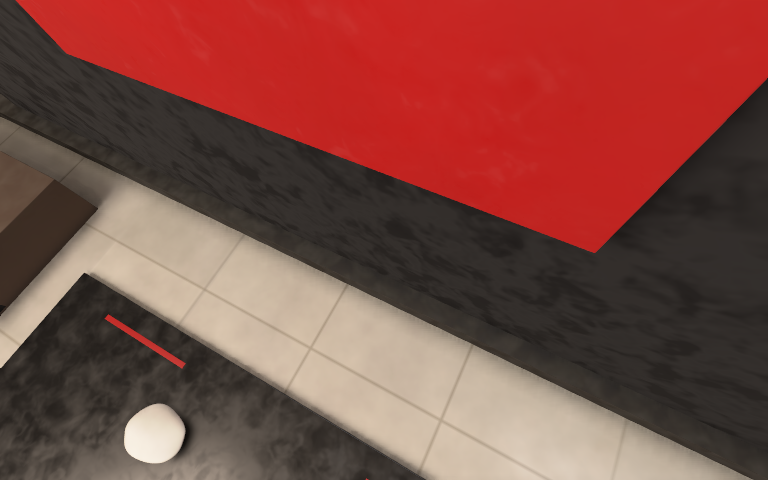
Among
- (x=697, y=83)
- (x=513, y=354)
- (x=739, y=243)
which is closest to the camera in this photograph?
(x=697, y=83)

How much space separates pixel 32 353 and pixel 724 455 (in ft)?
4.484

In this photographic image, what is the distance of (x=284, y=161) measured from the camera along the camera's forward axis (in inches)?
22.42

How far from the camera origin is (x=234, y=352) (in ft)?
2.726

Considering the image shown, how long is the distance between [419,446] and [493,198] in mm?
573

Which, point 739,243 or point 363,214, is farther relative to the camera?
point 363,214

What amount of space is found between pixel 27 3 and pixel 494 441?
93.9cm

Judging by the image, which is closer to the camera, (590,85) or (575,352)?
(590,85)

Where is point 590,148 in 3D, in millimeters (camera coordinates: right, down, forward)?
(130, -57, 241)

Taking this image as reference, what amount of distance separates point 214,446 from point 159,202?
63.6cm

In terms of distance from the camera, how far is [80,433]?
0.774 m

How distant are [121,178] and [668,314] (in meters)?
1.260

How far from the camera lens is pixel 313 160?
521mm

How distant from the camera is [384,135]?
1.095 feet

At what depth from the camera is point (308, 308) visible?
85.9cm

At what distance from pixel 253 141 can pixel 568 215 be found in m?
0.442

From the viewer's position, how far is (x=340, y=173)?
515 mm

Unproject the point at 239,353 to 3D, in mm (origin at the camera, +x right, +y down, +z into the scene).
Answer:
(-312, 245, 829)

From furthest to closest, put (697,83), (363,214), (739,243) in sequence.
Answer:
1. (363,214)
2. (739,243)
3. (697,83)

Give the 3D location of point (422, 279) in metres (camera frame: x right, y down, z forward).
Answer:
(0.072, 0.074, 0.723)

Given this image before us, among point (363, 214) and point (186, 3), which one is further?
point (363, 214)

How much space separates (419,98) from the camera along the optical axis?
0.276 m

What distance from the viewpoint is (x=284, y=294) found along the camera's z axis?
0.879 metres
